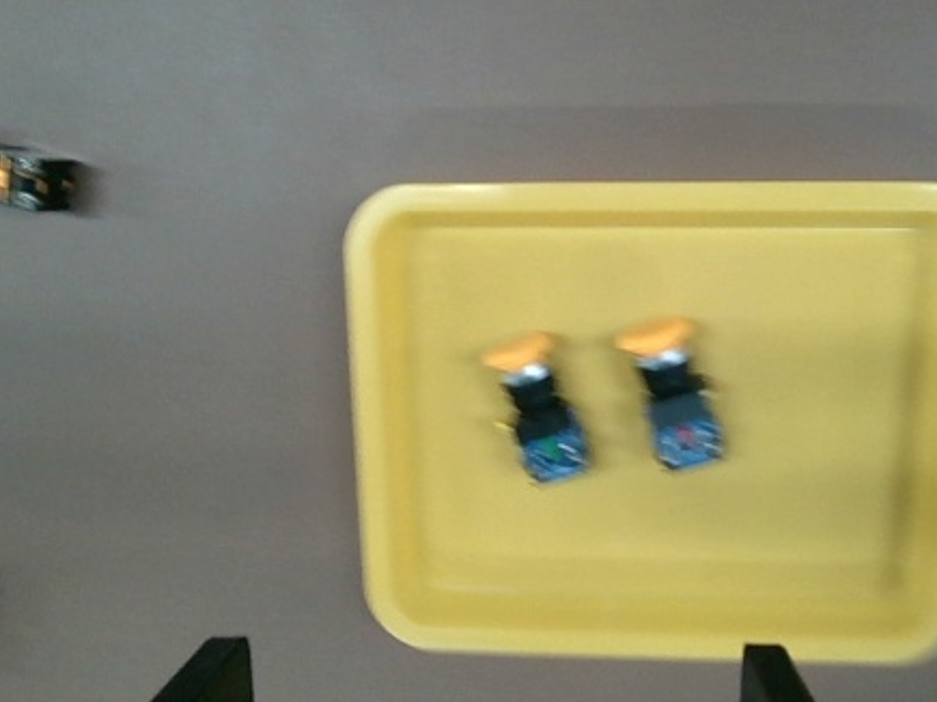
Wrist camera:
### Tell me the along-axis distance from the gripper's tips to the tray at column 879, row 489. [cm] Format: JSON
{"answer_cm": 30.2}

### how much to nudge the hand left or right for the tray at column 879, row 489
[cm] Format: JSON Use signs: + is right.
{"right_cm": 19.4}

